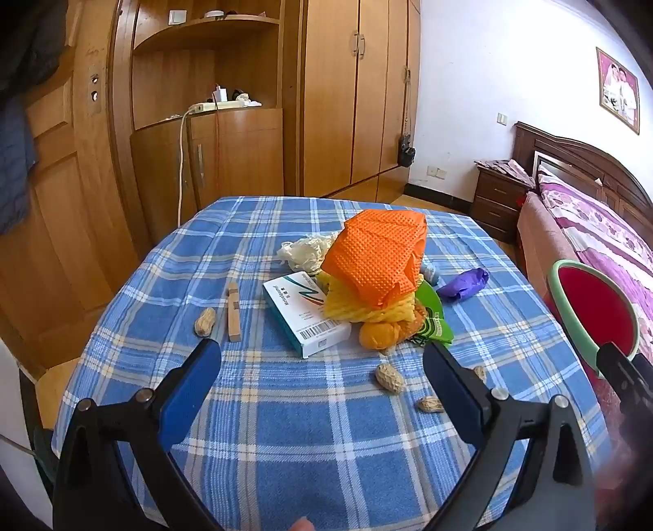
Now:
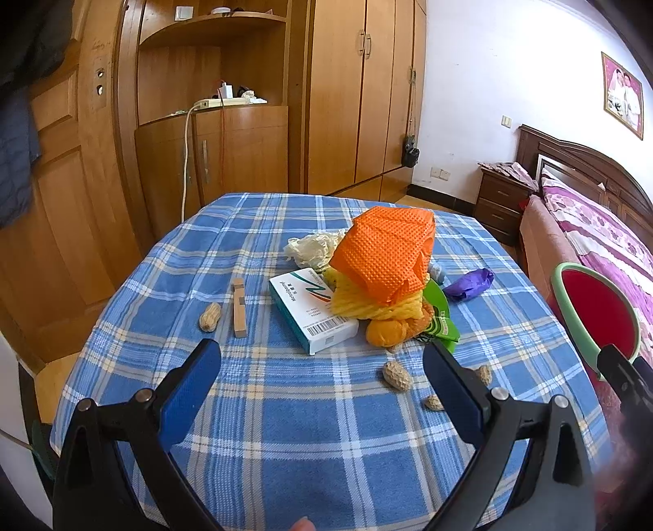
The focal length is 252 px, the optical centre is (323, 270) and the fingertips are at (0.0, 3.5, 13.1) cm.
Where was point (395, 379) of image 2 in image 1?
[387, 381]
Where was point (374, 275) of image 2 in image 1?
[364, 278]
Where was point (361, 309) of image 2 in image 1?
[353, 312]
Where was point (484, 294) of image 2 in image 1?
[479, 294]
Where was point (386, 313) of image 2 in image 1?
[378, 316]
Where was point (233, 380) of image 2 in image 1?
[228, 384]
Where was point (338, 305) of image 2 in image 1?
[330, 308]
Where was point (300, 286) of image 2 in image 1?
[294, 289]
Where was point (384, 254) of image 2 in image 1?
[375, 257]
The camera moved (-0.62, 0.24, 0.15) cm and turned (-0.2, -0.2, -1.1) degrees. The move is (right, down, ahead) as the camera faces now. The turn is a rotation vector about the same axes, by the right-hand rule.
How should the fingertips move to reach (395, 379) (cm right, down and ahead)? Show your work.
Match in image 1: (387, 381)
Lens distortion: too large to triangulate
Estimated depth ≈ 17.2 cm
Right of the camera ≈ 5.4 cm
Down from the camera ≈ 8.2 cm
From the fingertips = (right, down, depth) − fingertips = (5.4, 8.2, 17.2) − (0.0, 3.5, 13.1) = (5.4, 4.7, 4.1) cm
Would closing now pinch that exact spot? no
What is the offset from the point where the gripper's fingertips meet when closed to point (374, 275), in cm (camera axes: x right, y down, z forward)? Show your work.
Match in image 1: (364, 278)
Lens distortion: small
With the camera's turn undone = (364, 278) rotated by (0.2, 0.2, 1.1) degrees = (365, 278)
Disparity in x = 365 − 374 = -9 px, too small to triangulate
Estimated depth ≈ 18.1 cm
Right of the camera = (x − centre x) × depth / focal length = (374 − 323) × 18.1 / 252 = 3.7 cm
Down from the camera = (y − centre y) × depth / focal length = (275 − 270) × 18.1 / 252 = 0.4 cm
From the fingertips = (right, down, depth) − fingertips = (3.7, 0.4, 18.1) − (0.0, 3.5, 13.1) = (3.7, -3.1, 5.0) cm
Would closing now pinch that exact spot? no
